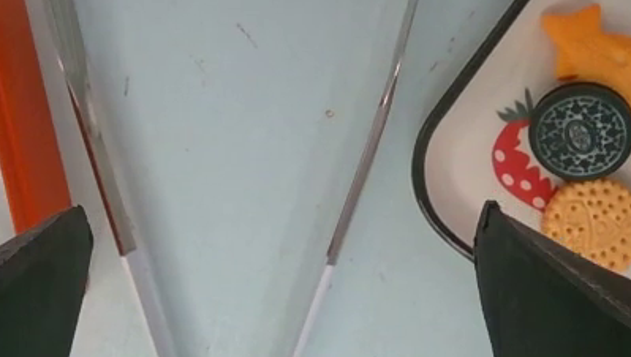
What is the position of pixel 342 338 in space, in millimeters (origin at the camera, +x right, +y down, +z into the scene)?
(13, 81, 349)

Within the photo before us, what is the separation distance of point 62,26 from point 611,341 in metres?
0.311

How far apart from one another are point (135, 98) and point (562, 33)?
0.212 metres

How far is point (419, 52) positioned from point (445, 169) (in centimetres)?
6.0

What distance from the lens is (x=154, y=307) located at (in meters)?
0.350

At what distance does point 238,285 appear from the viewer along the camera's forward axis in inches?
13.73

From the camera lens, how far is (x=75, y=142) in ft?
1.136

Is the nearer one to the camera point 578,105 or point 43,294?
point 43,294

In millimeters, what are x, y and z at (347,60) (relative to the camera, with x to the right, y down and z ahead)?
(15, -59, 342)

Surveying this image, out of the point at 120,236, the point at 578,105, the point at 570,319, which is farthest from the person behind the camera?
the point at 120,236

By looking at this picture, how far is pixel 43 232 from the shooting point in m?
0.124

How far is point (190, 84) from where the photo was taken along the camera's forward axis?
0.344 meters

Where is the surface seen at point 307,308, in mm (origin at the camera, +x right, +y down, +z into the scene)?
(-4, 66, 348)

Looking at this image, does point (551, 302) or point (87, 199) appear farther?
point (87, 199)

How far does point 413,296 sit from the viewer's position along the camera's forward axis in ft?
1.137

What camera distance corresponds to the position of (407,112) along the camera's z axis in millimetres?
342

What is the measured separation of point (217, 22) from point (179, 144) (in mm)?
65

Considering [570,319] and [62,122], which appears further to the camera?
[62,122]

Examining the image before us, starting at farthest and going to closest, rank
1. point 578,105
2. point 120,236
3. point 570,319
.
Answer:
point 120,236 > point 578,105 > point 570,319

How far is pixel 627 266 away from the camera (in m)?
0.329

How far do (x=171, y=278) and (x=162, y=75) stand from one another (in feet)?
0.343

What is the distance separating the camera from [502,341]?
13.4 cm

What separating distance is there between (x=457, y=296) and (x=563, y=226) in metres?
0.061
